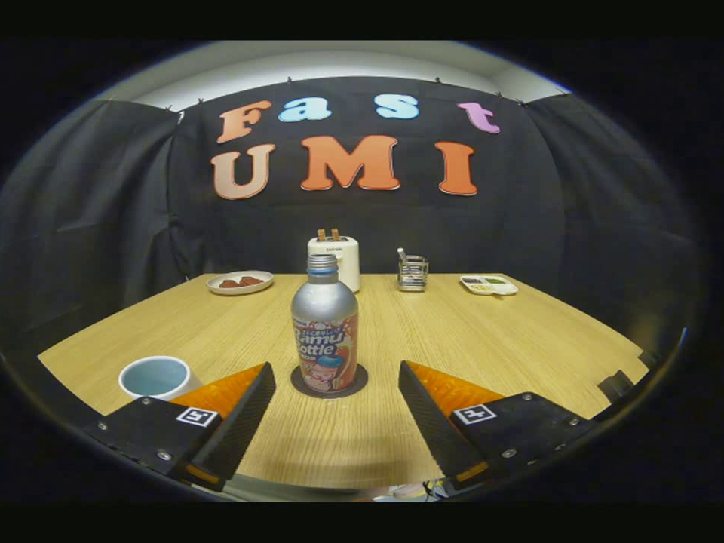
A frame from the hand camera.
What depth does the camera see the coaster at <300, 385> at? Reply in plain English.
26.9 centimeters.
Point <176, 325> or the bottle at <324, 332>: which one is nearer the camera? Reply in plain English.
The bottle at <324, 332> is in front.
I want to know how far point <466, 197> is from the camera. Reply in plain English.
86.8 centimeters, roughly.
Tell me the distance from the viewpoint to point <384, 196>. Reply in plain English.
88.9 centimeters from the camera.
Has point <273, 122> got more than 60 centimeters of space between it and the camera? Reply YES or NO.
YES
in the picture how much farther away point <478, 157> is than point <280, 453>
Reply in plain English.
My estimate is 67.7 centimeters.
